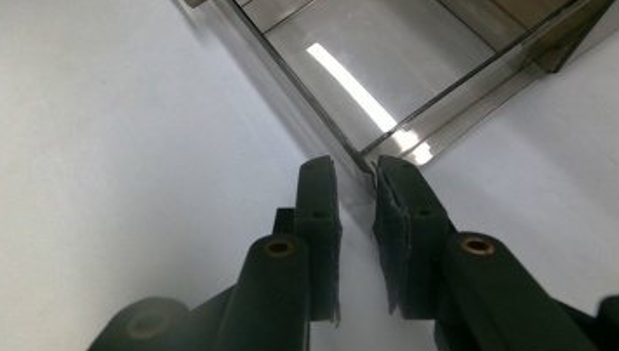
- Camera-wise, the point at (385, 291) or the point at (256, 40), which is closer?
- The point at (385, 291)
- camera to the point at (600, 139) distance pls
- 11.7 cm
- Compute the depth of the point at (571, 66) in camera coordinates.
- 12.5 cm
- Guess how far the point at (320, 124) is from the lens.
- 13.3 cm
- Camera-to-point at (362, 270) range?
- 11.5 cm
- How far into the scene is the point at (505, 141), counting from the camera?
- 12.1 cm
